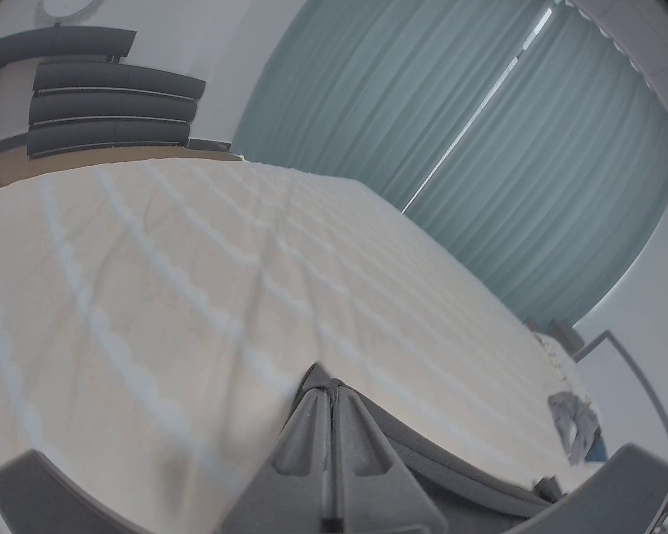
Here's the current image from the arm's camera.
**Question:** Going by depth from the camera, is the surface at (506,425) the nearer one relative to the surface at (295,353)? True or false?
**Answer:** false

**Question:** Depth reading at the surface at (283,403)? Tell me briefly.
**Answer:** The distance between the lens and the surface at (283,403) is 14 cm.

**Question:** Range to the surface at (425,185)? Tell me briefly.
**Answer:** The surface at (425,185) has a depth from the camera of 133 cm.

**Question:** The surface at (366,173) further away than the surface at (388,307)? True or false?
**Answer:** true

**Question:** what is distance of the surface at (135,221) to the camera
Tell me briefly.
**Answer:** From where the picture was taken, the surface at (135,221) is about 17 cm away.

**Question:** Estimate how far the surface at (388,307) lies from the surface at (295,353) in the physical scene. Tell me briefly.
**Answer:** Measured point to point, the surface at (295,353) and the surface at (388,307) are 18 cm apart.

